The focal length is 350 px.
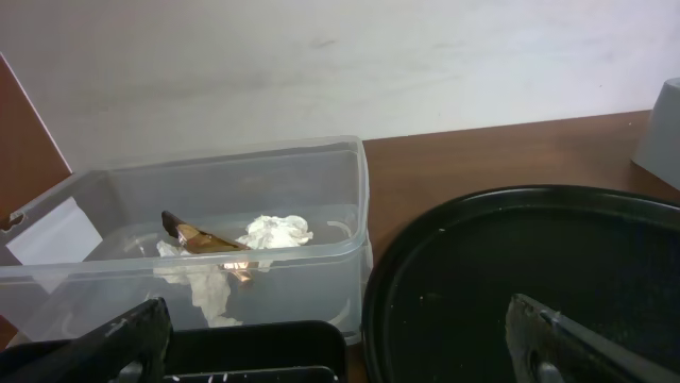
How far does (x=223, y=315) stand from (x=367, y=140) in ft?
1.368

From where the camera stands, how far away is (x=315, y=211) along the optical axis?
1.385ft

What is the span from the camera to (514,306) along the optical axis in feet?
0.300

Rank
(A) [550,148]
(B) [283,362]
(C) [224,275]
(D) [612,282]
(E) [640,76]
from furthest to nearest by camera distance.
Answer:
(E) [640,76] > (A) [550,148] > (D) [612,282] > (B) [283,362] > (C) [224,275]

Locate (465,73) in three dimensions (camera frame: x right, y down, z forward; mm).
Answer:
(204, -196, 568)

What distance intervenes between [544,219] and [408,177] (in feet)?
0.588

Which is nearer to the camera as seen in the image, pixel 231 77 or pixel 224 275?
pixel 224 275

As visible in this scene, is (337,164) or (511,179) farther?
(511,179)

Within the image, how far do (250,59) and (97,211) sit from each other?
0.321 meters

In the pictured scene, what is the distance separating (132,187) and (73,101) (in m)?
0.324

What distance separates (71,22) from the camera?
0.532m

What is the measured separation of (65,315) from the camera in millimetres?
270

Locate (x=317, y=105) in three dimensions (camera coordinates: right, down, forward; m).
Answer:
(-0.044, -0.151, 0.600)

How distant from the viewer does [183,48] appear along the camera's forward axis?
55.2 cm

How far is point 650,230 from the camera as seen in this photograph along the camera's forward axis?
1.108 ft

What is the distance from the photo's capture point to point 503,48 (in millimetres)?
545

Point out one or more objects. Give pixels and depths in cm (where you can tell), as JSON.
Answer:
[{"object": "tissue", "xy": [274, 231], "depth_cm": 36.1}, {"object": "clear tub", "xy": [356, 202]}]

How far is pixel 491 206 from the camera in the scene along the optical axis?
15.53 inches
